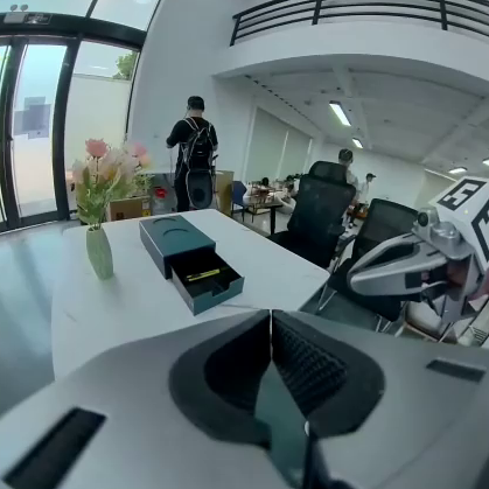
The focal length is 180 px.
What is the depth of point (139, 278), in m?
0.371
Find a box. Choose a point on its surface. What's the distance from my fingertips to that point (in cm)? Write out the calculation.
Where the fingertips would meet: pixel (283, 305), depth ≈ 11.0 cm
Box: pixel (182, 252), depth ≈ 40.7 cm
Forward = object depth - fingertip depth = 40.7 - 11.0 = 29.7 cm
Right of the fingertips ≈ -22.8 cm
Down from the fingertips ≈ 1.6 cm
Straight-line distance = √(forward² + right² + down²) = √(29.7² + (-22.8)² + 1.6²) = 37.5 cm
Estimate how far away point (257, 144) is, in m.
4.020
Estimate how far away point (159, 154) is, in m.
2.356
